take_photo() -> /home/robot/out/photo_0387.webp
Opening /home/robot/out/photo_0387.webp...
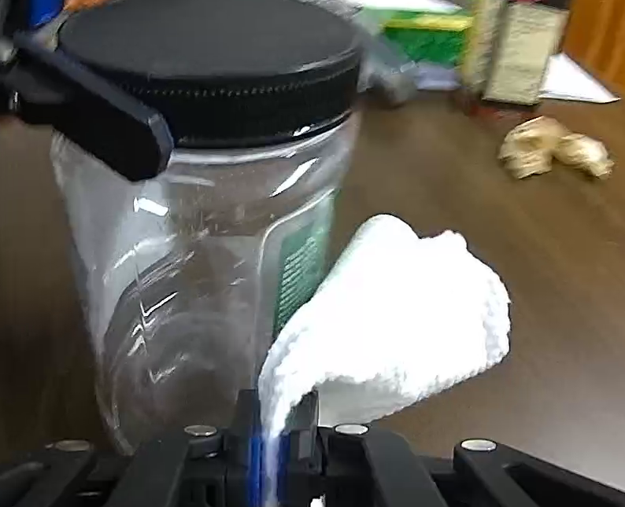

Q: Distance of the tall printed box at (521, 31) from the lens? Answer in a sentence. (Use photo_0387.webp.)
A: It's about 47.0 centimetres away.
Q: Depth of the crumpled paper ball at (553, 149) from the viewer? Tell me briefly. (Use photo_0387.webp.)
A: Estimated at 47.3 centimetres.
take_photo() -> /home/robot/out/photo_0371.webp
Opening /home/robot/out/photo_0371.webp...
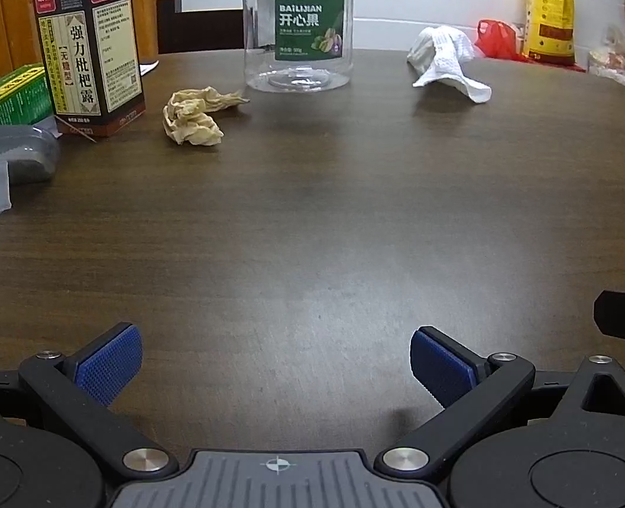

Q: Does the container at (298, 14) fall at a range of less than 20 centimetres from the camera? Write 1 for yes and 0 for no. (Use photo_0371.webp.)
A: 0
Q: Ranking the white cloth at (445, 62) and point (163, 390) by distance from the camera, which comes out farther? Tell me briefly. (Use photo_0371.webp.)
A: Looks like the white cloth at (445, 62).
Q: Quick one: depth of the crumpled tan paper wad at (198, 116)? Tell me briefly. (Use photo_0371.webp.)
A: Estimated at 33.7 centimetres.
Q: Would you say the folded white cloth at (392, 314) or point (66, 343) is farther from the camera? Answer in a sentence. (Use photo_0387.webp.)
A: I'd go with point (66, 343).
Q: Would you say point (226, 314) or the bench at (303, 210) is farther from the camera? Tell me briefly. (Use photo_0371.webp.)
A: The bench at (303, 210), I'd say.
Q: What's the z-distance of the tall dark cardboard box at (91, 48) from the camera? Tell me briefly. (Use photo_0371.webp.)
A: 30.0 centimetres, roughly.
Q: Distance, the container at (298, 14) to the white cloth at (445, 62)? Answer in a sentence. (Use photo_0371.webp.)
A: I get 15.5 centimetres.
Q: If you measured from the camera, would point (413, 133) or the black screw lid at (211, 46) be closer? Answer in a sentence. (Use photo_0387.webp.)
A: The black screw lid at (211, 46) sits closer.
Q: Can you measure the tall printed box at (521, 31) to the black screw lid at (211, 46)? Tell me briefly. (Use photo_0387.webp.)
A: Estimated: 41.1 centimetres.
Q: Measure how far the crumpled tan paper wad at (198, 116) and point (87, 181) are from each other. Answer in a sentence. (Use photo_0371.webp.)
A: That's roughly 10.5 centimetres.
